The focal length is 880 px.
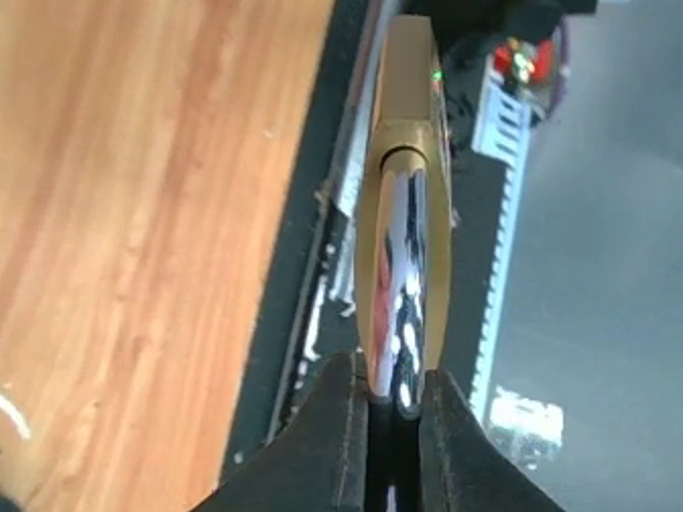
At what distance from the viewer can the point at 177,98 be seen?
0.483 meters

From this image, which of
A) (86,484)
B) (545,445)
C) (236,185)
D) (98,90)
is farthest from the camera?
(545,445)

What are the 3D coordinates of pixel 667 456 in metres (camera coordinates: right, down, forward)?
(0.237, 0.146, 0.621)

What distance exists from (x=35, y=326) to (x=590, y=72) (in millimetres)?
430

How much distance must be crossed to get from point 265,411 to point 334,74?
207 millimetres

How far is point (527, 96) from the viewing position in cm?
61.2

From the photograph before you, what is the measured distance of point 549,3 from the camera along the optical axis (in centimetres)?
46.4

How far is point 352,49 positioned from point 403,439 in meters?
0.458

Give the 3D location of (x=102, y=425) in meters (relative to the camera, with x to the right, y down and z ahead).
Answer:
(-0.116, 0.083, 0.436)

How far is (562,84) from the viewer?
0.626m

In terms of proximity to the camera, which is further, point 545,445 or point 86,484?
point 545,445

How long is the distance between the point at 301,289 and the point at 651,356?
11.22 inches

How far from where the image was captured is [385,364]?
0.394 ft

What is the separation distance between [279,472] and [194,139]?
406 mm

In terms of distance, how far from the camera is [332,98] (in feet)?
1.752

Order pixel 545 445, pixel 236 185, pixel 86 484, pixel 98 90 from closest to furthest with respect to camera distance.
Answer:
pixel 86 484, pixel 98 90, pixel 236 185, pixel 545 445

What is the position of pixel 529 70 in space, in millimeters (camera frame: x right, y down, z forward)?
(133, -131, 613)

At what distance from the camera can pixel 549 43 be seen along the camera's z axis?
24.75 inches

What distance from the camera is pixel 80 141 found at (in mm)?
453

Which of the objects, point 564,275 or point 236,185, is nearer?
point 236,185

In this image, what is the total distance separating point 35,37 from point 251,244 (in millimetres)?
151

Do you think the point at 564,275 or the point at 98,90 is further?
the point at 564,275

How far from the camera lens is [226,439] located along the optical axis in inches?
18.39
